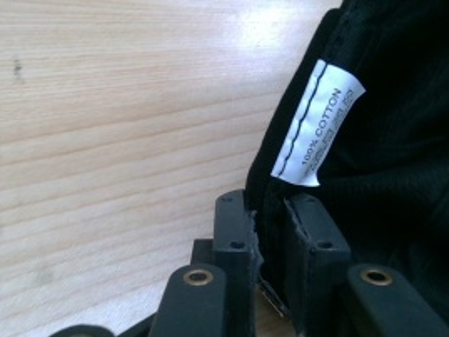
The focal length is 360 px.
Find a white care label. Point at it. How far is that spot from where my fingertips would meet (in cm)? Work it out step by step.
Where the fingertips would meet: at (258, 224), depth ≈ 11.4 cm
White care label: at (317, 124), depth ≈ 8.7 cm
Ahead = object depth - fingertip depth = 8.7 - 11.4 = -2.7 cm
Right of the fingertips ≈ 1.2 cm
Down from the fingertips ≈ -2.6 cm
Distance = √(ahead² + right² + down²) = √((-2.7)² + 1.2² + (-2.6)²) = 3.9 cm
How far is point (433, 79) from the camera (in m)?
0.097
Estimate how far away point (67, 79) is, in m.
0.166
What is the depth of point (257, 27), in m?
0.211
